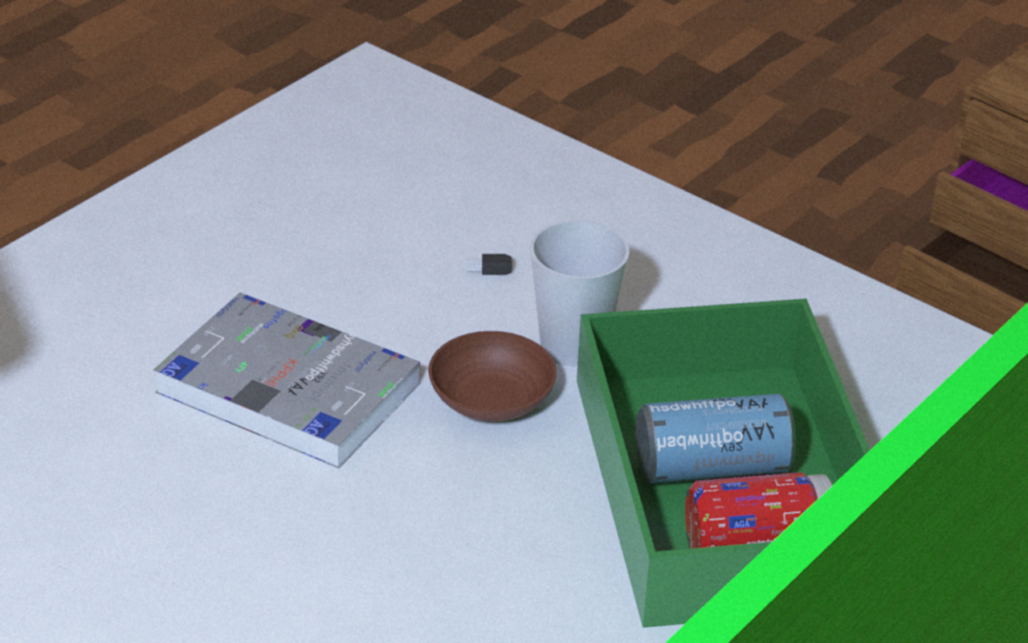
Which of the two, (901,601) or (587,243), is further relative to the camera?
(587,243)

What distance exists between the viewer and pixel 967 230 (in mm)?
3098

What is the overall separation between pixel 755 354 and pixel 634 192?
0.293m

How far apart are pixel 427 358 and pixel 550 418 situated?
0.439 feet

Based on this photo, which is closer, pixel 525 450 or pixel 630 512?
pixel 630 512

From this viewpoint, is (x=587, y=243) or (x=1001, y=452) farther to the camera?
(x=587, y=243)

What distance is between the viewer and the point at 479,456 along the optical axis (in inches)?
72.18

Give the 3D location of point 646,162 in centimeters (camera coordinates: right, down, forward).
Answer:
(23.1, -27.6, 378.3)

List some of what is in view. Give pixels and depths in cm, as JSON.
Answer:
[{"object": "can", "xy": [715, 438], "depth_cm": 177.1}, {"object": "plug", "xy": [491, 264], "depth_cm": 202.5}]

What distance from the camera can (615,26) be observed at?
163.23 inches

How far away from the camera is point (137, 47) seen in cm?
404.0

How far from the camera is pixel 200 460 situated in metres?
1.819

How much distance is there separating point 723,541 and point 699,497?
0.039 m

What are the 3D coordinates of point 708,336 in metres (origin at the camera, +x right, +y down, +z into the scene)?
(0.170, 0.013, 1.897)

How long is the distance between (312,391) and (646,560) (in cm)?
36.4

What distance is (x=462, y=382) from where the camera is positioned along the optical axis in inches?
74.88

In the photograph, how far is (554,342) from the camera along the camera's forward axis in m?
1.917

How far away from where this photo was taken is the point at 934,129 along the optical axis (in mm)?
3892
